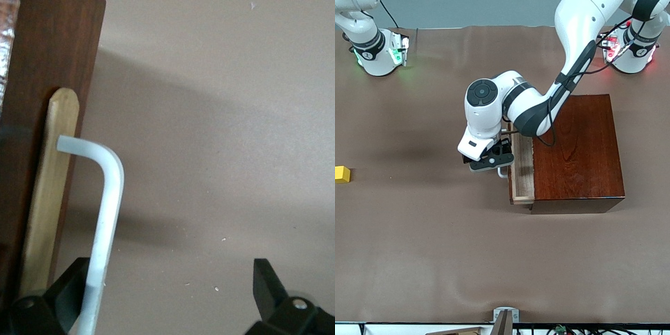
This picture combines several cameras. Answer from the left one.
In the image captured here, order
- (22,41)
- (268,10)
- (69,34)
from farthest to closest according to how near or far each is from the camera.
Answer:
1. (268,10)
2. (69,34)
3. (22,41)

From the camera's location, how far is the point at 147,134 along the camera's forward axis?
0.905 feet

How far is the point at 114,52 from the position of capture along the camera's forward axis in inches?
10.69

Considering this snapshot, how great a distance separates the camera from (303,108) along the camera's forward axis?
26.6 centimetres

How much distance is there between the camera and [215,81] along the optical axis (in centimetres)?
26.9

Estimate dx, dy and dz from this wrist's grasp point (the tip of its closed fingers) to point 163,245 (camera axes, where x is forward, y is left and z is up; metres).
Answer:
(0.119, 0.008, -0.017)

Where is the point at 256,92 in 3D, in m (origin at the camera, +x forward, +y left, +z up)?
(0.268, -0.090, 0.076)

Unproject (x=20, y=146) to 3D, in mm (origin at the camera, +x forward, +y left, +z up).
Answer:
(98, 51, 7)

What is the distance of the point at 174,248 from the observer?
28.3 centimetres

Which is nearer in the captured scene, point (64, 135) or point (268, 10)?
point (64, 135)

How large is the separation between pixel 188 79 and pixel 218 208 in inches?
5.30

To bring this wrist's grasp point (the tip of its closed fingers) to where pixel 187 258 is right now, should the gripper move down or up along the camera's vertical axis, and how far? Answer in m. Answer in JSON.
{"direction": "down", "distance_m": 0.032}

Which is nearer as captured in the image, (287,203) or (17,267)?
(17,267)

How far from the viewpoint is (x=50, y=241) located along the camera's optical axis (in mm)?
132

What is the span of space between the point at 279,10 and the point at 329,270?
277mm

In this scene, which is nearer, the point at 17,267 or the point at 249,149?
the point at 17,267

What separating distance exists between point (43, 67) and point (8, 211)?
0.178 ft

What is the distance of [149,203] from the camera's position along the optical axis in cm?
28.1

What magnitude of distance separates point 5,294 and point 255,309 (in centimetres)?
25.4

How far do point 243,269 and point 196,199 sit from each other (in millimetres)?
90

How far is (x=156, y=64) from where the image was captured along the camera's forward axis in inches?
10.65

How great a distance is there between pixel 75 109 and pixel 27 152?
0.03m

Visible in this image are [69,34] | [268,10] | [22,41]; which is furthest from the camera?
[268,10]

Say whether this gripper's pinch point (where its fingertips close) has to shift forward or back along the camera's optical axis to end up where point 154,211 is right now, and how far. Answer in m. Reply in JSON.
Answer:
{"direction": "forward", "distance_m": 0.117}

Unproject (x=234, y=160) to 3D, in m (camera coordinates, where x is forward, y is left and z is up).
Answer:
(0.273, -0.069, 0.007)

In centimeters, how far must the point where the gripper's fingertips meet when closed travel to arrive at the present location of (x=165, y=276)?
13.2

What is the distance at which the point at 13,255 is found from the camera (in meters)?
0.12
